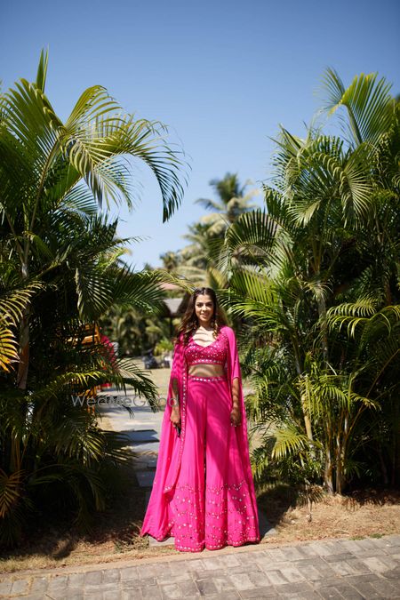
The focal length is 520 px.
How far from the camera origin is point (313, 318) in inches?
191

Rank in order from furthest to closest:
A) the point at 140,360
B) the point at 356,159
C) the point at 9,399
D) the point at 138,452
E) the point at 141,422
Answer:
the point at 140,360
the point at 141,422
the point at 138,452
the point at 356,159
the point at 9,399

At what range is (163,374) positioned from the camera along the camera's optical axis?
19.0 meters

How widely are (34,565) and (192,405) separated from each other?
5.11 feet

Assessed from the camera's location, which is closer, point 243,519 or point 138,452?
point 243,519

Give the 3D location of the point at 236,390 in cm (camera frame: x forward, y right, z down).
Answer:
(406, 28, 71)

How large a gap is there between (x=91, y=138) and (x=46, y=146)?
1.34 ft

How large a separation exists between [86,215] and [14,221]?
2.35ft

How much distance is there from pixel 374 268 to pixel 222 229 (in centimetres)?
2751

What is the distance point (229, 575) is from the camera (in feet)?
11.0

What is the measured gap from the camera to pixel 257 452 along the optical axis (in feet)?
16.0

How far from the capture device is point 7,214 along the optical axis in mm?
3852

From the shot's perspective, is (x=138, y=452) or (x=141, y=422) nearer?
(x=138, y=452)

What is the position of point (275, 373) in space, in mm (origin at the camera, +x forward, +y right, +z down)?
(4852, 707, 694)

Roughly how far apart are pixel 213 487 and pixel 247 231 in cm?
237

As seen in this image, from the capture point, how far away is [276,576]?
3.34m

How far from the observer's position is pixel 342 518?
14.3 feet

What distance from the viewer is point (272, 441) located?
4855 millimetres

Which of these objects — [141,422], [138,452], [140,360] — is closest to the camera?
[138,452]

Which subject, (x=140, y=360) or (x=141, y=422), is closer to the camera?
(x=141, y=422)

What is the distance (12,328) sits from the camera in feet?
12.9

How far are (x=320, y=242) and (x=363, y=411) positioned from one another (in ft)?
5.22

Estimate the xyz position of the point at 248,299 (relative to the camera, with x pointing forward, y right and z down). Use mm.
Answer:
(4742, 446, -8)
